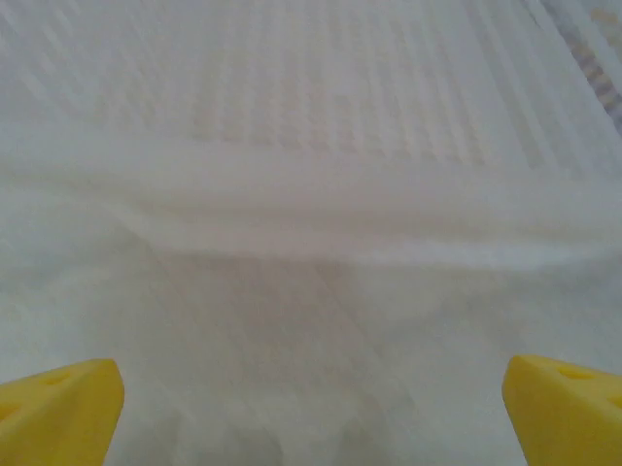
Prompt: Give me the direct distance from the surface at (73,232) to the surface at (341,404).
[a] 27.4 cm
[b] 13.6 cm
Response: b

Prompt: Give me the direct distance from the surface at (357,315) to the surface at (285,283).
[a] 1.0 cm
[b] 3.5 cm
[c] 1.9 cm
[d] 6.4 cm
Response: b

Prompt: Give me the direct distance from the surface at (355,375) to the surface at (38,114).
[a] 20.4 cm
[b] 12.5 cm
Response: a

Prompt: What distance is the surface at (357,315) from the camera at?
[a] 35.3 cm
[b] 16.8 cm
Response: b

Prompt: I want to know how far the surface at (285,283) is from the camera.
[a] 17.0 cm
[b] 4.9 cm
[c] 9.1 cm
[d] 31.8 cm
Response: a

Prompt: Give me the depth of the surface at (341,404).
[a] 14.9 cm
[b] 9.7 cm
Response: a

